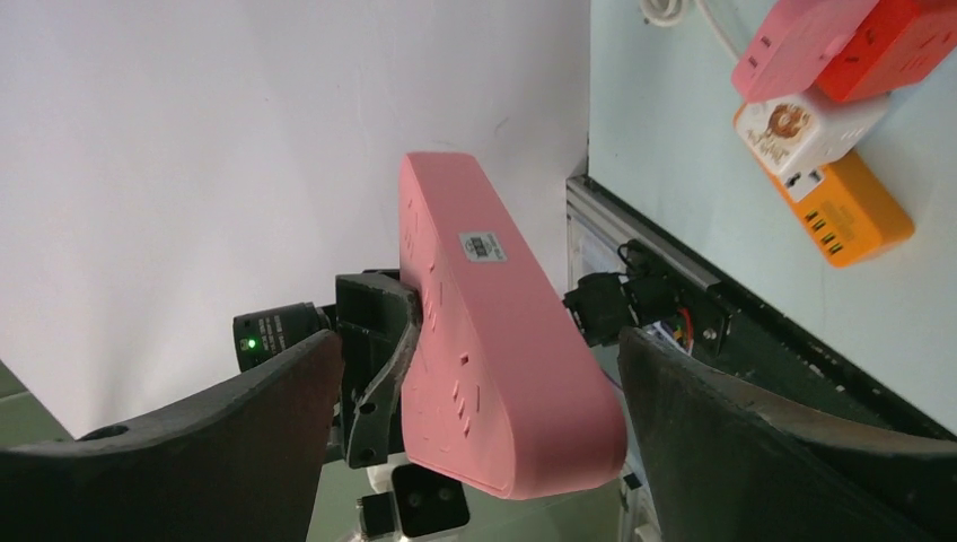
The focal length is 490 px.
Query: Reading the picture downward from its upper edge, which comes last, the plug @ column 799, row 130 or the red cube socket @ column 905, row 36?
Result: The plug
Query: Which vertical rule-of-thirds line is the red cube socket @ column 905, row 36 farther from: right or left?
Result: Left
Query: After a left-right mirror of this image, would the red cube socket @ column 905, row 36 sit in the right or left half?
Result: Left
